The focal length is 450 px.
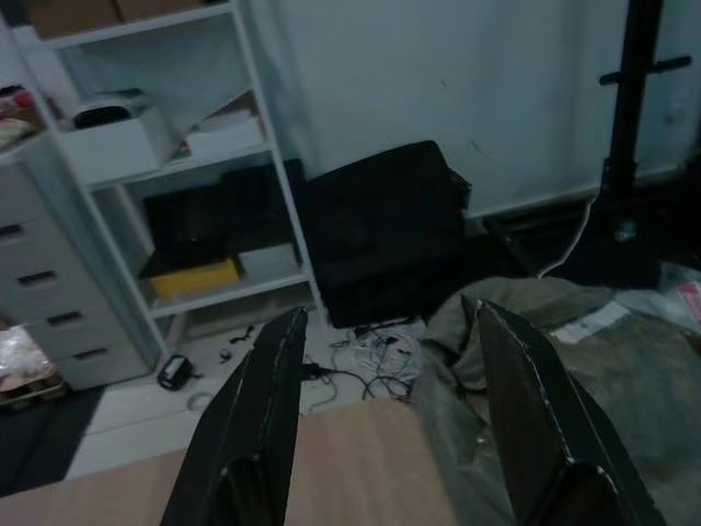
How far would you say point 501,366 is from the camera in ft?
0.304

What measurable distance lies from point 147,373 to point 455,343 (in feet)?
3.388

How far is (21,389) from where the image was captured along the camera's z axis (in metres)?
1.291

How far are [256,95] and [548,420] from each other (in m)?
1.129

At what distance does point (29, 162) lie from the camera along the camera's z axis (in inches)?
39.85

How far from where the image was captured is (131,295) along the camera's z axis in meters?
1.327

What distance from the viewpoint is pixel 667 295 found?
0.935m

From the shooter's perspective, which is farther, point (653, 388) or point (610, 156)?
point (610, 156)

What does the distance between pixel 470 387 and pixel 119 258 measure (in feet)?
3.196

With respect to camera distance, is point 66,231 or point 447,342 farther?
point 66,231

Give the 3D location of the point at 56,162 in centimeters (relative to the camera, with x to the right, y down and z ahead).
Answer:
(-73.3, -24.3, 110.2)

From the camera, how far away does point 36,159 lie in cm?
103.7

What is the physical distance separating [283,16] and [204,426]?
51.94 inches

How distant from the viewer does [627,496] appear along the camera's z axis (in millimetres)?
61

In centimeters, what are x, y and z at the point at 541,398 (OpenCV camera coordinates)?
(3.1, 2.3, 7.5)

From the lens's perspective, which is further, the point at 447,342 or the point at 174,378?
the point at 174,378

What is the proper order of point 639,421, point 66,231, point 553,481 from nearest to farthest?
point 553,481
point 639,421
point 66,231

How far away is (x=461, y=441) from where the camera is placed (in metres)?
0.606

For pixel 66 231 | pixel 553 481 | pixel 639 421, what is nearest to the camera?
pixel 553 481

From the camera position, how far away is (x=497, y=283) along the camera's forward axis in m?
0.720

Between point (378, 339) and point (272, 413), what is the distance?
1.224 m

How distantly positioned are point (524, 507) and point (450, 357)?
640 mm

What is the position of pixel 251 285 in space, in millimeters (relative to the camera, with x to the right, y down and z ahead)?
(-293, 70, 1292)
